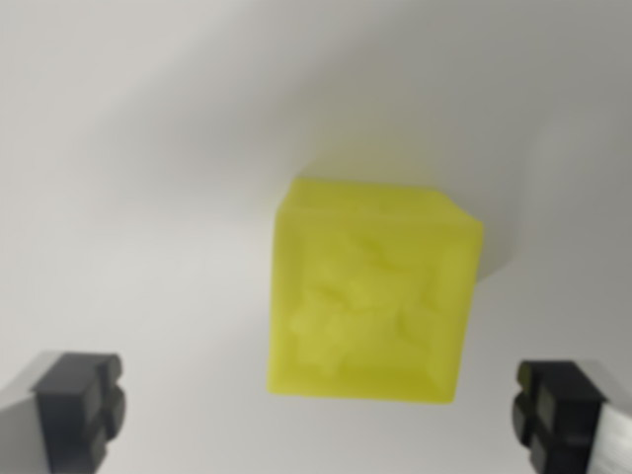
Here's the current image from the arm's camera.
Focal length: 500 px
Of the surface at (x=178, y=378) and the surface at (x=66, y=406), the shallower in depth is the surface at (x=66, y=406).
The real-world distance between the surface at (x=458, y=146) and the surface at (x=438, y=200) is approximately twenty-seven millimetres.
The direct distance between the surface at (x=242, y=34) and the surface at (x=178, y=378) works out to one hundred thirty-six millimetres.
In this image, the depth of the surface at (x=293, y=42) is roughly one hundred seventy-one millimetres.
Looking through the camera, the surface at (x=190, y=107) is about one hundred seventy-seven millimetres away.
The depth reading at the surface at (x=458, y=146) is one hundred eighty millimetres.
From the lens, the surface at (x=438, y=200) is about one hundred sixty-six millimetres away.
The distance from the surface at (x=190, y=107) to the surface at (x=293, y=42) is forty-two millimetres.
